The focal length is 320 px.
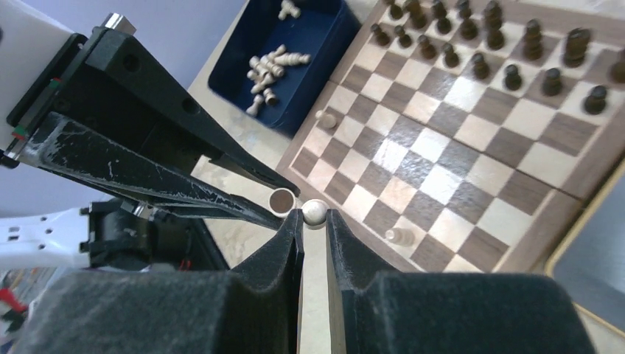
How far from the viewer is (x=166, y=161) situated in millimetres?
167

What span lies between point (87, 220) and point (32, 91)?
1.024 ft

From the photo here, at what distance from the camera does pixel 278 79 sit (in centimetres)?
48.8

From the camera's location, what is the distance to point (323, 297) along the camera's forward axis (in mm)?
371

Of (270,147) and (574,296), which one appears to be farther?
(270,147)

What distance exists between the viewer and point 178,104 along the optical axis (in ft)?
0.525

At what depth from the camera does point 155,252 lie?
0.447 metres

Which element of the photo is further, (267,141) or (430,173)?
(267,141)

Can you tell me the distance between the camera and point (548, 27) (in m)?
0.281

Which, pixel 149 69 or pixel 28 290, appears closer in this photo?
pixel 149 69

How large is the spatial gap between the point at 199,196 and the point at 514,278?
0.157m

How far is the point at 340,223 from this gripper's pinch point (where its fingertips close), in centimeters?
3.1

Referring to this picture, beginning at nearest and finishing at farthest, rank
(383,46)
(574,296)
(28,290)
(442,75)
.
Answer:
(574,296) < (442,75) < (383,46) < (28,290)

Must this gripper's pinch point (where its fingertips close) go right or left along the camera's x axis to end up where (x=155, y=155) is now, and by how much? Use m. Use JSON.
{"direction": "left", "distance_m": 0.082}

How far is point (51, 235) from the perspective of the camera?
0.363 m

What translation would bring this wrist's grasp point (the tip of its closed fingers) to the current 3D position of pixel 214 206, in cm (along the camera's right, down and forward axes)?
(-5.5, -0.2, 2.4)

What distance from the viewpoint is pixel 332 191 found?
0.366 m

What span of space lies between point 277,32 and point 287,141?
192mm

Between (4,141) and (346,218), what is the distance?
10.90 inches

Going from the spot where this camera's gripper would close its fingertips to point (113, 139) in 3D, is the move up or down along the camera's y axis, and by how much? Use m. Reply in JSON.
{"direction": "up", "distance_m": 0.035}

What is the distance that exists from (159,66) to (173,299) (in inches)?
5.93

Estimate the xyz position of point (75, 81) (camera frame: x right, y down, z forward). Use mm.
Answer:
(-103, -43, 134)

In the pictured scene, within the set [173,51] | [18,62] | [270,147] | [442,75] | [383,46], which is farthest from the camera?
[173,51]

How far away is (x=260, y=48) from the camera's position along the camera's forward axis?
52.1 cm

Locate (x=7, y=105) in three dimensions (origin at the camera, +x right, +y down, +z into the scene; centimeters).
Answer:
(-12.7, -3.1, 12.9)

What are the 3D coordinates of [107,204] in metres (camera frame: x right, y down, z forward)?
(-0.269, 0.028, 0.405)

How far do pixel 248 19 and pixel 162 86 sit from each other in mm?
394
